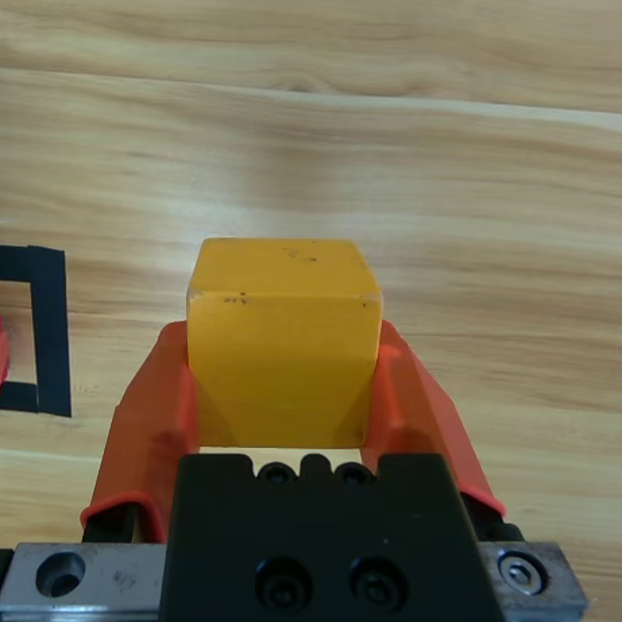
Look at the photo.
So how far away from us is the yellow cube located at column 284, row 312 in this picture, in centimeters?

Close to 11.1 centimeters.

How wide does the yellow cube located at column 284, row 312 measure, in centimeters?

About 4.1 centimeters across.

